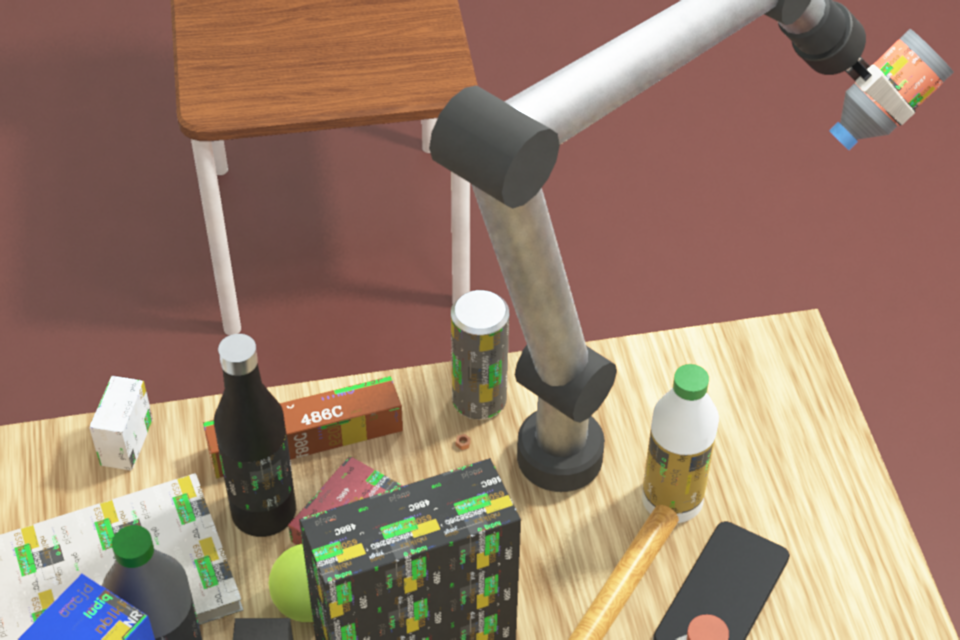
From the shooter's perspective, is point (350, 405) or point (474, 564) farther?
point (350, 405)

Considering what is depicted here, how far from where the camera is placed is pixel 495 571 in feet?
4.29

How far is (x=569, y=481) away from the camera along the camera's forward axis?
1522 mm

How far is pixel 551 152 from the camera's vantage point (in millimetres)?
1152

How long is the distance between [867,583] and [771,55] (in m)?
1.88

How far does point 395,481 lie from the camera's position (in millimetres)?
1512

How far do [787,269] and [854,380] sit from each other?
254 mm

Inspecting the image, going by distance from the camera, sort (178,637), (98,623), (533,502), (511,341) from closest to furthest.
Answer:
1. (98,623)
2. (178,637)
3. (533,502)
4. (511,341)

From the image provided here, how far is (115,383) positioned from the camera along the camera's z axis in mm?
1544

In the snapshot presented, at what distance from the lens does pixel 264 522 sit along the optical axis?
148.8cm

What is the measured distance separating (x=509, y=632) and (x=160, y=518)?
34.0 cm

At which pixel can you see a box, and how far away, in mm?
(121, 423), 1513 mm

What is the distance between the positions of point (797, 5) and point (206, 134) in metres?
1.10

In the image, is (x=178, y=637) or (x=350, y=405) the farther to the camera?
(x=350, y=405)

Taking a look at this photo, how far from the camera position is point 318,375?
105.22 inches

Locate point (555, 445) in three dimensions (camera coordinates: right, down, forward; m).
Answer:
(0.069, 0.114, 1.509)

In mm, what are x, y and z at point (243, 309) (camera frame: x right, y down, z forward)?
(-393, -17, 2764)

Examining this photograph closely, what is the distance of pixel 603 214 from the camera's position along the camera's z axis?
291.3 cm
